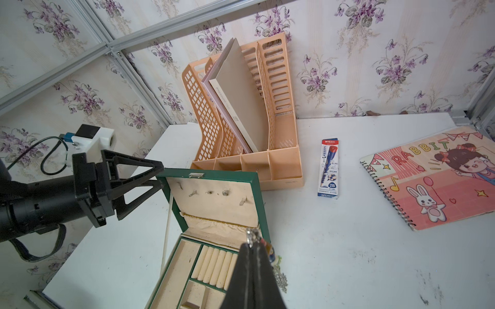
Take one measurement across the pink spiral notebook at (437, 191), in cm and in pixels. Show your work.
Actual size ≈ 21.8 cm
Endpoints: (423, 138), (446, 223)
Apparent size = √((446 − 423)² + (223 − 138)²) = 88 px
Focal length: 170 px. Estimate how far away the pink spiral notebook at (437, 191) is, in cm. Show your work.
Distance = focal length × actual size / apparent size = 170 × 21.8 / 88 = 42.1 cm
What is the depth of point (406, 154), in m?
0.454
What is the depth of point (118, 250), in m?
0.529
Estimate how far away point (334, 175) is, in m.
0.465
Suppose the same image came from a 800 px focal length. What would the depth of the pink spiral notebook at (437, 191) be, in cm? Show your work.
Distance = focal length × actual size / apparent size = 800 × 21.8 / 88 = 198.2 cm
